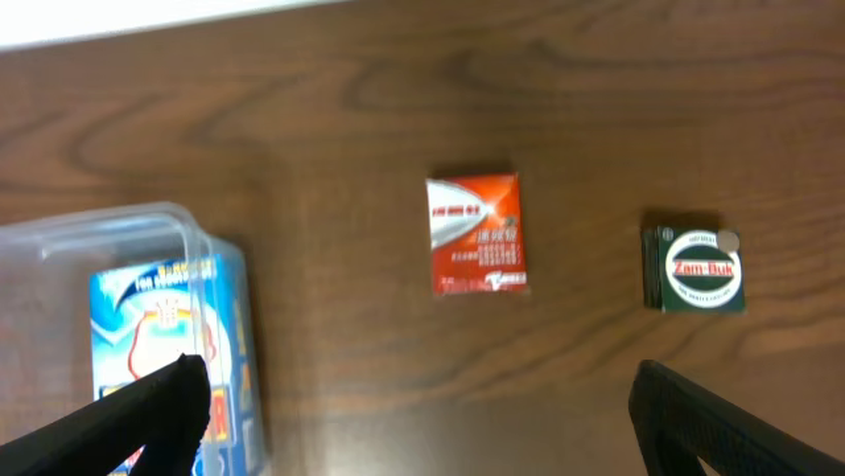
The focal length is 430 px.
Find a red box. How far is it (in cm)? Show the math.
Position in the image: (473, 202)
Endpoints: (473, 177), (480, 291)
Apparent span = sqrt((480 - 473)^2 + (291 - 177)^2) = 114 px
Physical span: about 8.4 cm
Distance = focal length * physical span / apparent span = 430 * 8.4 / 114 = 31.7 cm
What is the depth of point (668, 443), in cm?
8.3
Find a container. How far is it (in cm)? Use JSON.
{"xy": [62, 249], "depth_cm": 27.7}
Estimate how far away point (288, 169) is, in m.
0.36
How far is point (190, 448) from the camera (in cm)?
8.8
